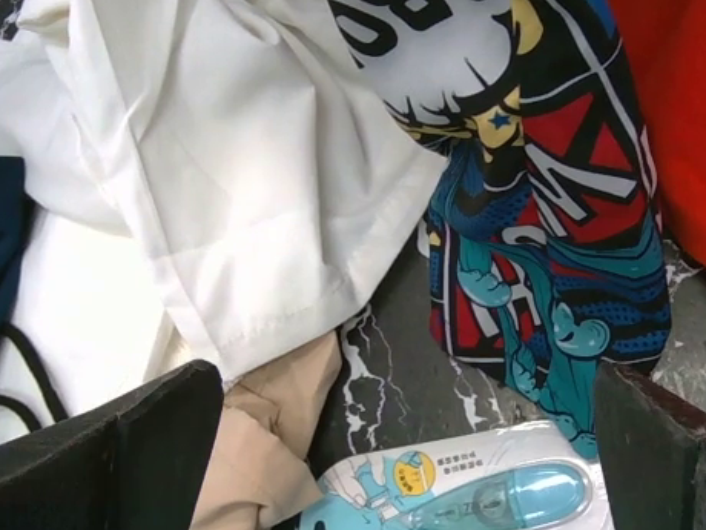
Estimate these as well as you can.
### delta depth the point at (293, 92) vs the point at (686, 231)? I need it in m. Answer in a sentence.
The extra depth of the point at (293, 92) over the point at (686, 231) is 0.072 m.

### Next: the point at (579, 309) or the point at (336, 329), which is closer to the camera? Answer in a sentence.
Checking the point at (579, 309) against the point at (336, 329), the one with less depth is the point at (579, 309).

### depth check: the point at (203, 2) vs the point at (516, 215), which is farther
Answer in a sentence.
Seen from the camera, of the point at (203, 2) and the point at (516, 215) the further one is the point at (203, 2).

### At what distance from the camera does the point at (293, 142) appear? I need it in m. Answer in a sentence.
The estimated depth of the point at (293, 142) from the camera is 0.361 m.

